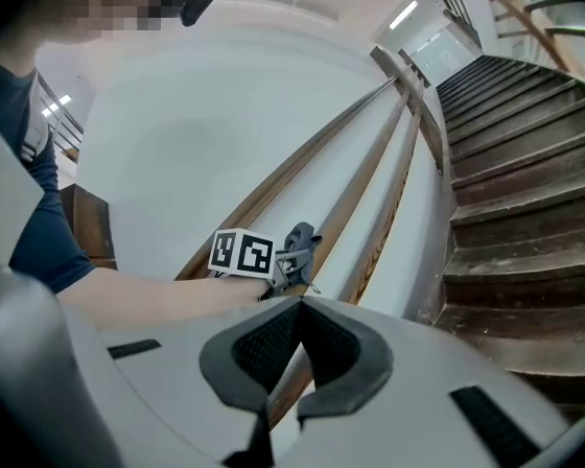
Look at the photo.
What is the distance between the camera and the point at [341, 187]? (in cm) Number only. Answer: 53.8
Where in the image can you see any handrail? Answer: [360, 184]
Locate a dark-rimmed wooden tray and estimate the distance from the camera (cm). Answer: not in the image
